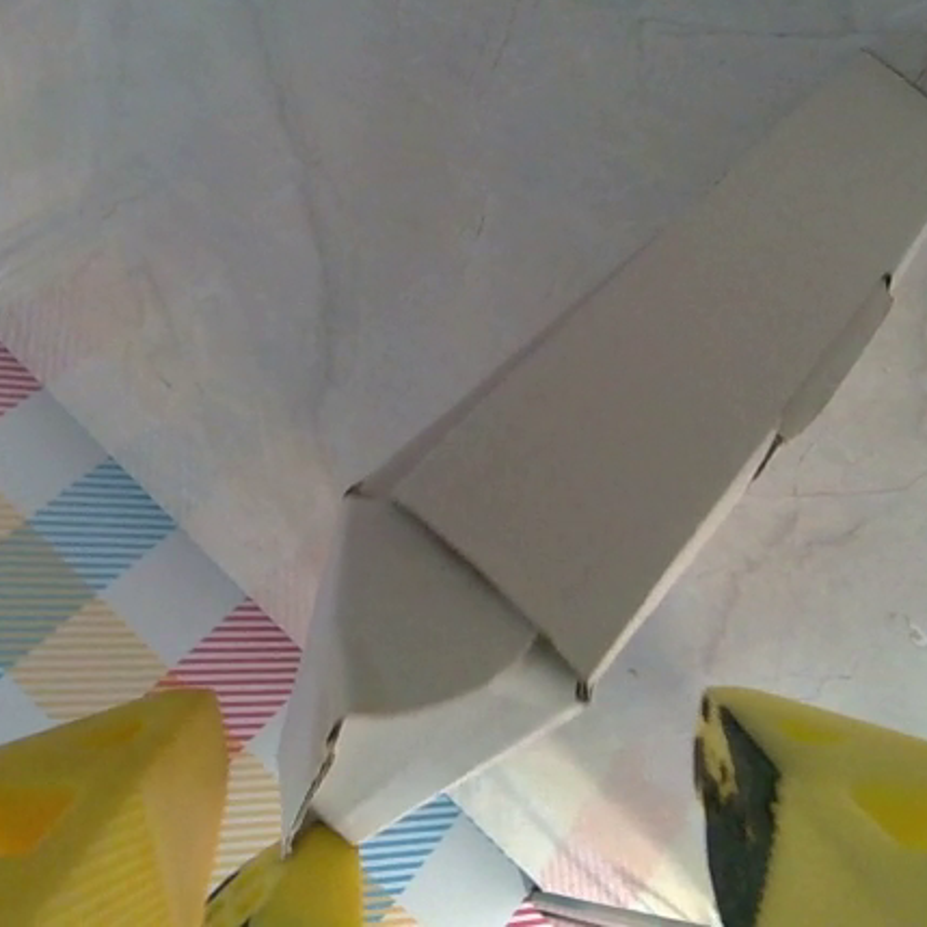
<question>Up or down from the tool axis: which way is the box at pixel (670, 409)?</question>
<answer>Up</answer>
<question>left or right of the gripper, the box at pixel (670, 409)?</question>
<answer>right</answer>
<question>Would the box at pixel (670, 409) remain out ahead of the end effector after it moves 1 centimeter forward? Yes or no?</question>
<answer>Yes</answer>
